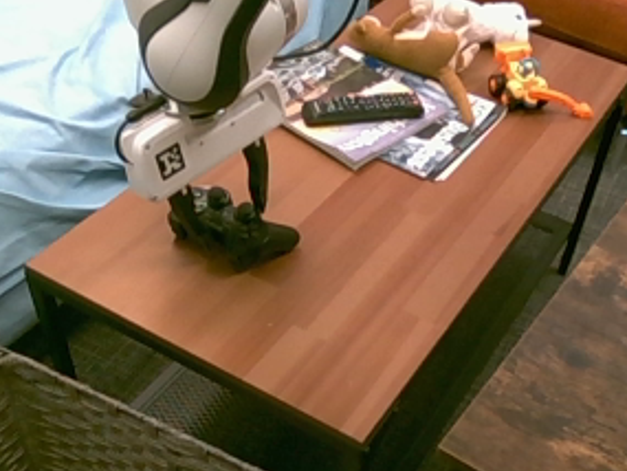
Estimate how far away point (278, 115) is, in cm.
96.9
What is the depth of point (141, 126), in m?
0.859
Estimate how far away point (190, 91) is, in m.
0.727
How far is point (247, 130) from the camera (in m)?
0.945
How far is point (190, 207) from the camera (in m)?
0.938
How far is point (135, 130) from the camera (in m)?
0.856
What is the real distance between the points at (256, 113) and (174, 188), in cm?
12.6
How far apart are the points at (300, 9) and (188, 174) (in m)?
0.217
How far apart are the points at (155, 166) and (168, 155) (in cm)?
2.0
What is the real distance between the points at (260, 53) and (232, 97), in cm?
4.6
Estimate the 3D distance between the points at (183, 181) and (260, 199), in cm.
12.8
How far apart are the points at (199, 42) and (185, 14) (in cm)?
2.3
